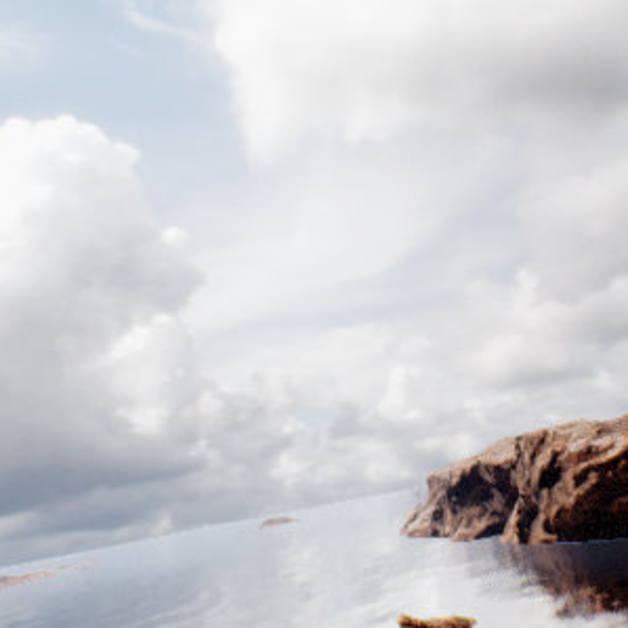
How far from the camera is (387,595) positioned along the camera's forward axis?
78.9 metres

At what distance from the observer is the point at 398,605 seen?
235 feet

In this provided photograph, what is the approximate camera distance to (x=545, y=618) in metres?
53.5

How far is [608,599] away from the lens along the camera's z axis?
54733 mm

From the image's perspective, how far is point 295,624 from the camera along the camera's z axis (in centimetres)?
7369

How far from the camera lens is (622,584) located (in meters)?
58.6
